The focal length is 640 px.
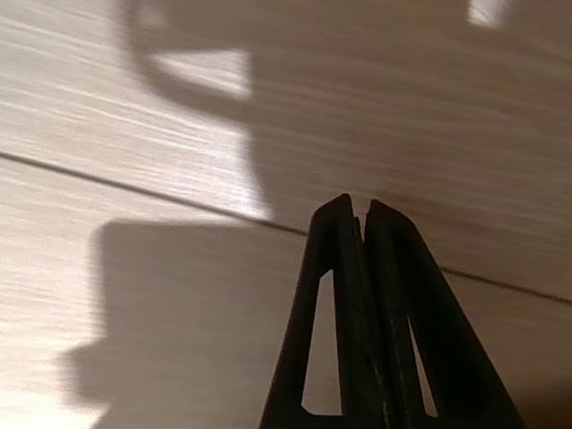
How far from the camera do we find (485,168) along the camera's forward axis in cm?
12.7

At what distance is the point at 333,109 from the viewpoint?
0.126 metres

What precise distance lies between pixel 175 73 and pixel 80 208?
0.111 ft

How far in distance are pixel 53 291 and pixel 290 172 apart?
56mm

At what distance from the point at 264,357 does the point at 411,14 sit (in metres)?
0.076

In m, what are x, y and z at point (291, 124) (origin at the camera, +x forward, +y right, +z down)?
(0.127, 0.001, -0.018)

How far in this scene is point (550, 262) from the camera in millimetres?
134

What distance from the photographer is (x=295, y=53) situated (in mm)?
125

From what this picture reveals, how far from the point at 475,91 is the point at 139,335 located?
0.280 ft

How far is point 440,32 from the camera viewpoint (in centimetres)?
12.2

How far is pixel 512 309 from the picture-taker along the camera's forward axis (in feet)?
0.454

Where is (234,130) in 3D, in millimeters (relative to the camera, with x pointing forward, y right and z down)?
(128, -10, -16)

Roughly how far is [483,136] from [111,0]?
7.7cm

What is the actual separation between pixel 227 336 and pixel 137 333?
0.019 metres

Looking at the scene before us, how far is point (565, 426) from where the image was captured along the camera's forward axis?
14.4 cm

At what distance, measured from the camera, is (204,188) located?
5.13 inches

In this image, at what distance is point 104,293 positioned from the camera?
0.444 feet

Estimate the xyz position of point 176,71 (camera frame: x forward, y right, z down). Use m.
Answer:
(0.127, -0.021, -0.028)
